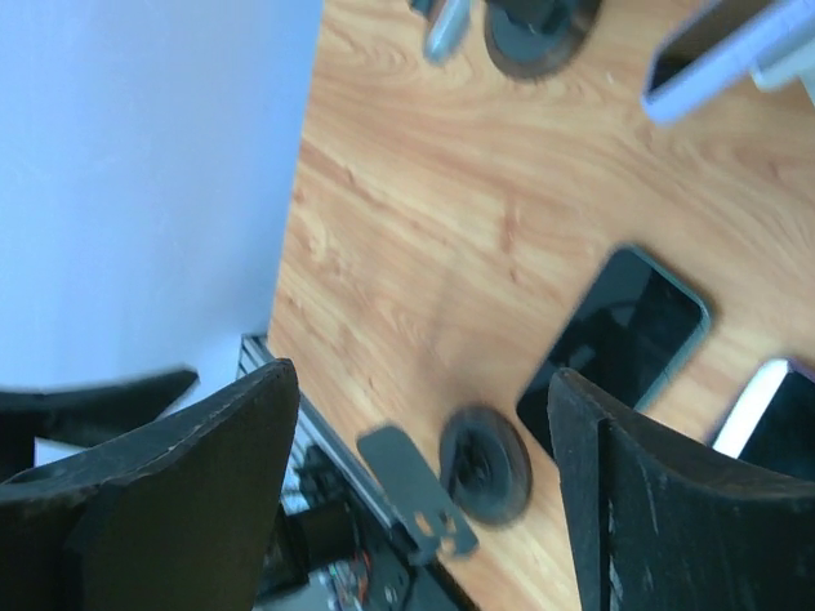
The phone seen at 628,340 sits 8.1 inches from the gripper's fingertips.
